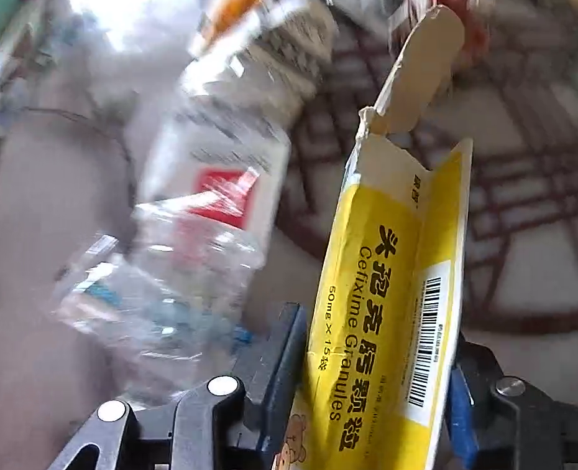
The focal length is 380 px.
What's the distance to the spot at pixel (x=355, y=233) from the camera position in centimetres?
10.3cm
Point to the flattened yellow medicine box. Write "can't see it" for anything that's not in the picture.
(x=386, y=310)
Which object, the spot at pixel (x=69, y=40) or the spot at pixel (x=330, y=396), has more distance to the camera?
The spot at pixel (x=69, y=40)
